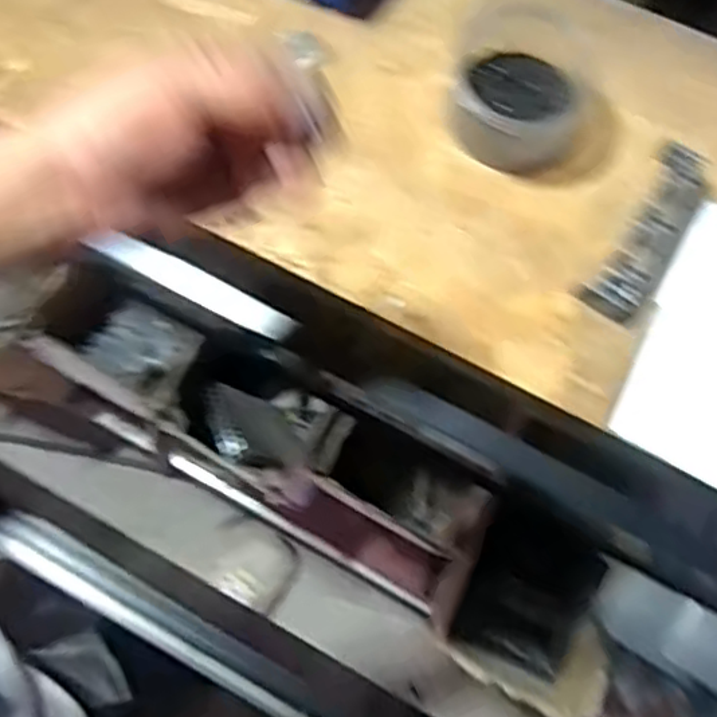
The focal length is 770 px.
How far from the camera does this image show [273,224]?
0.616m

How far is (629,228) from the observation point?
0.595 meters

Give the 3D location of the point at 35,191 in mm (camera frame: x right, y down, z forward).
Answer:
(-141, -74, 333)

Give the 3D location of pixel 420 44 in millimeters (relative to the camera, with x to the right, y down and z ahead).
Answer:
(55, -280, 646)

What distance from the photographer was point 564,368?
589 mm

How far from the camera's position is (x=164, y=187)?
1.110 ft

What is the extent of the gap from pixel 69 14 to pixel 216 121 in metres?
0.464

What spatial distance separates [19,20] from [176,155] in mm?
465

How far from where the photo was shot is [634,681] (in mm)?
964

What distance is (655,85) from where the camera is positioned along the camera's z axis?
0.632 m

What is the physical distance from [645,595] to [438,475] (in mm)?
430

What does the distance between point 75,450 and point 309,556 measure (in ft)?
1.597

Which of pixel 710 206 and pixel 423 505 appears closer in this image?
pixel 710 206

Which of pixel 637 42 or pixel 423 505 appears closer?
pixel 637 42

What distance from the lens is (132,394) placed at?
1.036m

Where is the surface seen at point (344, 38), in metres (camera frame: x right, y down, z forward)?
(-0.013, -0.291, 0.660)

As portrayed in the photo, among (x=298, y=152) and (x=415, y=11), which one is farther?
(x=415, y=11)

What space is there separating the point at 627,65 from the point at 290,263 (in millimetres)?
343

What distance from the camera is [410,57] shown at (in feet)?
2.119

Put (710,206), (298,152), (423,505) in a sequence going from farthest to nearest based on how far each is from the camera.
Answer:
(423,505) → (710,206) → (298,152)

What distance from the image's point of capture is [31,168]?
32.9 cm

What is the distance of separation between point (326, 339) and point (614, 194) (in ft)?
1.060

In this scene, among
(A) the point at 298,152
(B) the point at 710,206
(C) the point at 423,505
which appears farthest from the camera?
(C) the point at 423,505
